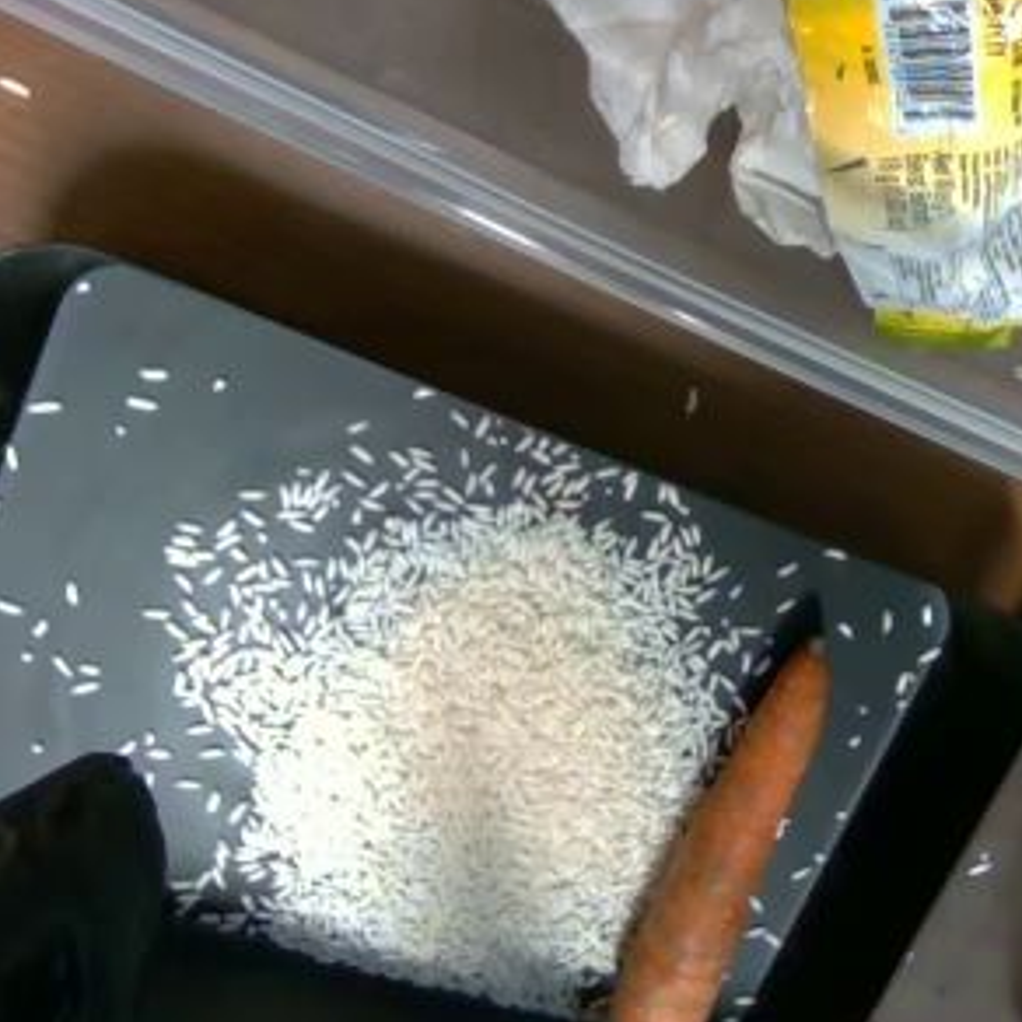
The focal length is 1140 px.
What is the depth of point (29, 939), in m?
0.079
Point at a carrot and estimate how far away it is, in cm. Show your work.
Position in the image: (691, 925)
Opposite edges: (689, 827), (767, 858)
Size in pixels = √((767 − 689)² + (858 − 827)²) = 84 px
Actual size ≈ 2.3 cm
Depth = focal length × actual size ÷ size in pixels = 1140 × 2.3 ÷ 84 = 31.2 cm
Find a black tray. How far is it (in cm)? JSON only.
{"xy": [61, 320], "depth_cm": 26.6}
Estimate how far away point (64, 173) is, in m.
0.262
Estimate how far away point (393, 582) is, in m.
0.295
